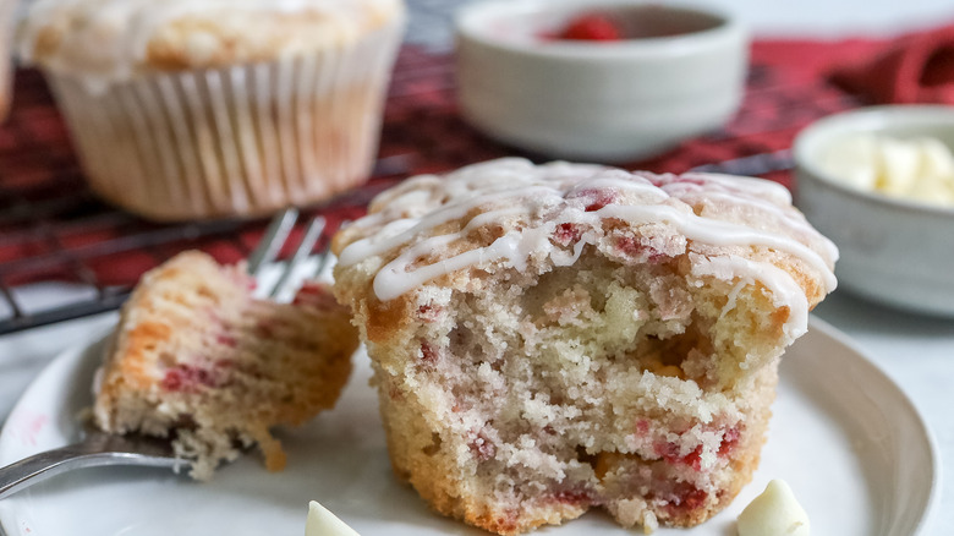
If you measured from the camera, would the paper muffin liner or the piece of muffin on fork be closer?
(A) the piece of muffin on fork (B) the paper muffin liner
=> (A) the piece of muffin on fork
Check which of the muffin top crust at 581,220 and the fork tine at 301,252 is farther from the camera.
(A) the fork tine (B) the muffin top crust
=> (A) the fork tine
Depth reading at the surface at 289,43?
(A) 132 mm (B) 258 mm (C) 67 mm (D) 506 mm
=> (B) 258 mm
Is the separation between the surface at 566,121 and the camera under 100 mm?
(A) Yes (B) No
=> (B) No
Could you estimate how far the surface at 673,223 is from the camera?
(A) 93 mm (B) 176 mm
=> (B) 176 mm
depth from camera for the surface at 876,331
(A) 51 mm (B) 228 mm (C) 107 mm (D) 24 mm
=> (B) 228 mm
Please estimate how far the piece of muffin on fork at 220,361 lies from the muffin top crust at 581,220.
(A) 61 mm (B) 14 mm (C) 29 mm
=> (A) 61 mm
